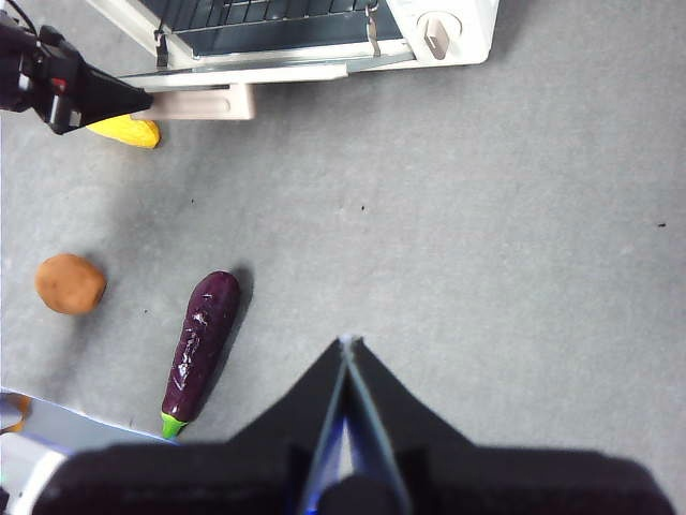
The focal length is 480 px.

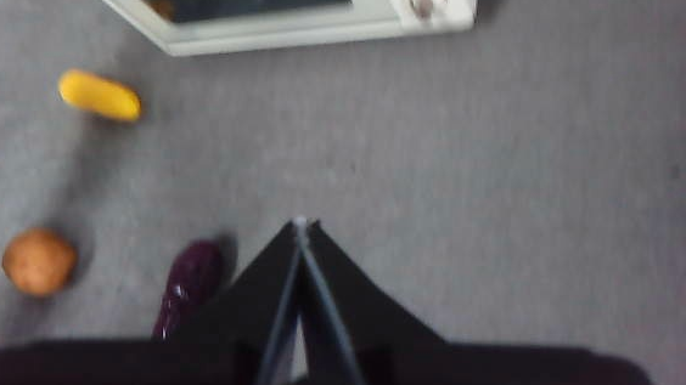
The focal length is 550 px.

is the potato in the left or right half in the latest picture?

left

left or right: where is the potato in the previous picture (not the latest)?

left

